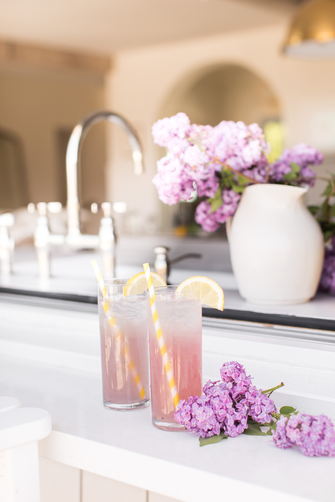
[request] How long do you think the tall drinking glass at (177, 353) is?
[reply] 161 mm
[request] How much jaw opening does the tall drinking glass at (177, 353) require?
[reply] 59 mm
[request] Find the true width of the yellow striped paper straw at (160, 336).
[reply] 7 mm
